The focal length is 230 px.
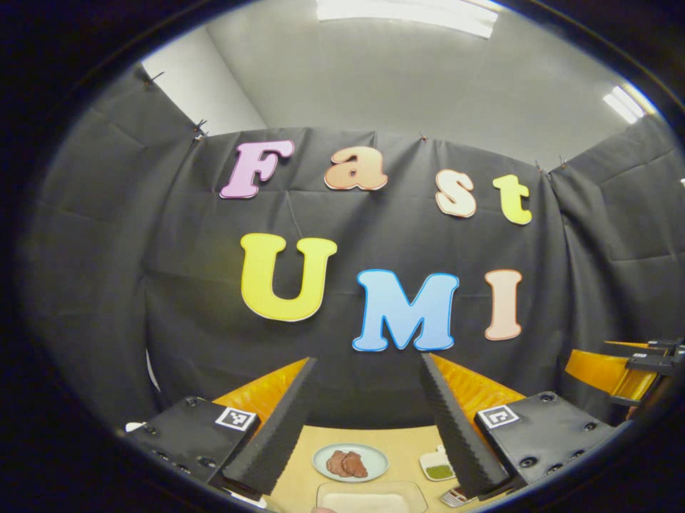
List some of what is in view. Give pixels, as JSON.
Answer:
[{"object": "rice tray", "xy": [371, 497]}]

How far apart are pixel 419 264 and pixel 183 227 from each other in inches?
39.61

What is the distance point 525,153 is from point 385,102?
1709 millimetres

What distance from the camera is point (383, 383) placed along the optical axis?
0.704m

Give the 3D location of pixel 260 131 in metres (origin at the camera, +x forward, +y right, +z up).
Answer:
(0.975, -0.447, 0.739)

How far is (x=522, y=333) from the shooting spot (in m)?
0.610

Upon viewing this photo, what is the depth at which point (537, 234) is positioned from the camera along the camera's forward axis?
678 millimetres

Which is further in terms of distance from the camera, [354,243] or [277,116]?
[277,116]

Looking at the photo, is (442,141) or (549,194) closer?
(549,194)

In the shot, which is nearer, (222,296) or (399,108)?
(222,296)

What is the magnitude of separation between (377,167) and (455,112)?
5.566 ft

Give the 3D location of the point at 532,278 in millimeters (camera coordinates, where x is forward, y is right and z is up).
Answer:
(655, 733, -95)

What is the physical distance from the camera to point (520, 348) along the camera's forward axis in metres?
0.582

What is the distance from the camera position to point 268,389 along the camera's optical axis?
3.96 inches

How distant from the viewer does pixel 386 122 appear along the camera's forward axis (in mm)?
2018

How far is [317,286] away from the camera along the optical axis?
0.776m

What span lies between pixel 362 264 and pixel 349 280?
2.97 inches

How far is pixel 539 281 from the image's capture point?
0.627 m
